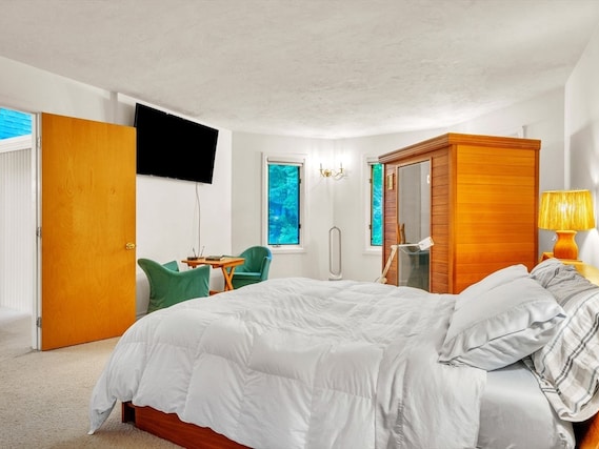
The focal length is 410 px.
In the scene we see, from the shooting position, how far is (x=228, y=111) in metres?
4.94

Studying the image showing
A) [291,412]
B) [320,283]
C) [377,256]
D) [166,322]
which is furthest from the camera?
[377,256]

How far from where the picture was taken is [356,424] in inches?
59.2

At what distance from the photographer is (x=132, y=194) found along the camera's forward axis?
409cm

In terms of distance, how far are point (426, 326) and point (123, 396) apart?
1549 millimetres

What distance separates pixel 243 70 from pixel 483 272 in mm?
2812

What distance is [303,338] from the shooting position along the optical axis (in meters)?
1.83

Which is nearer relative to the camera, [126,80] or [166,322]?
[166,322]

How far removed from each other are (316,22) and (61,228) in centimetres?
274

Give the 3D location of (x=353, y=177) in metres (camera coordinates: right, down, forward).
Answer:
(0.85, -0.75, 6.50)

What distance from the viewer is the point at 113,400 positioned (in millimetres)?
2102

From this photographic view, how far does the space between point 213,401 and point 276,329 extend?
0.42 meters

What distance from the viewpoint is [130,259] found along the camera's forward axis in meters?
4.07

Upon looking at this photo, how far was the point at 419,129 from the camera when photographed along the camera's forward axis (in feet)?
19.4

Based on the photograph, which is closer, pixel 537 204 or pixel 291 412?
pixel 291 412

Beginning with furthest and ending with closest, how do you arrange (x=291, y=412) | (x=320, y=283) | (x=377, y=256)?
(x=377, y=256), (x=320, y=283), (x=291, y=412)

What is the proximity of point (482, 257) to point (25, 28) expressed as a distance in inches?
158

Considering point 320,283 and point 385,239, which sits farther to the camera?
point 385,239

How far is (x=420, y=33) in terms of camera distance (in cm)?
284

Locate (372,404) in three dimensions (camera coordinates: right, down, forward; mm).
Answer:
(269, 667, 1516)

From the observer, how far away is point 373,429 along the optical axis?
1.49 metres

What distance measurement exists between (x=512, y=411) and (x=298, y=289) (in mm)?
1622

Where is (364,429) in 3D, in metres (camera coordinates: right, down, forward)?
(0.24, 0.75, 1.49)
